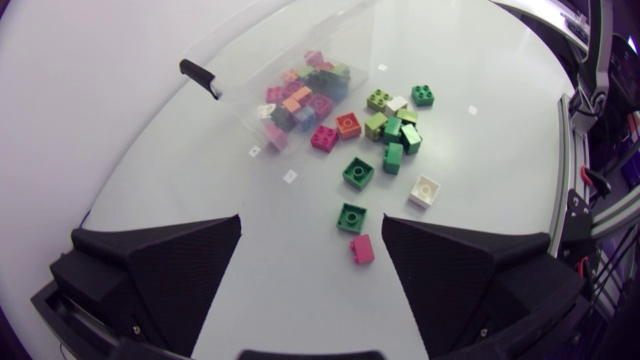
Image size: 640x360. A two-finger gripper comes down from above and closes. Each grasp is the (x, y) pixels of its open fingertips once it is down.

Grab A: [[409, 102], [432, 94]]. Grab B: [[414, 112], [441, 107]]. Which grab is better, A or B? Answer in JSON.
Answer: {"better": "A", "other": "misses"}

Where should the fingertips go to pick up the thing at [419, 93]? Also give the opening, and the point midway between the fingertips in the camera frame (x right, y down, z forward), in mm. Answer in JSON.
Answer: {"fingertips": [[403, 102], [440, 96]], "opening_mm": 73, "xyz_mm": [194, -110, 348]}

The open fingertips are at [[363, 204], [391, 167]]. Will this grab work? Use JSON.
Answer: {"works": false, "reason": "misses"}

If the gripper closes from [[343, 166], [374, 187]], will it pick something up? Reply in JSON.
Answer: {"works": true}

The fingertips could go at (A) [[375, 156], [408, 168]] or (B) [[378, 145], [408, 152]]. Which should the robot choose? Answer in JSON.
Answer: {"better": "A", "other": "blocked"}

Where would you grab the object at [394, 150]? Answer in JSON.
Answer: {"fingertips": [[376, 159], [406, 164]]}

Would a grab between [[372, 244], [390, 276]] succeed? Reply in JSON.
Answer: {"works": false, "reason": "finger_hits_object"}

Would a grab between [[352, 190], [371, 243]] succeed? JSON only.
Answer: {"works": false, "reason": "finger_hits_object"}

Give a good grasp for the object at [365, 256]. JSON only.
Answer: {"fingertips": [[344, 256], [378, 245]]}

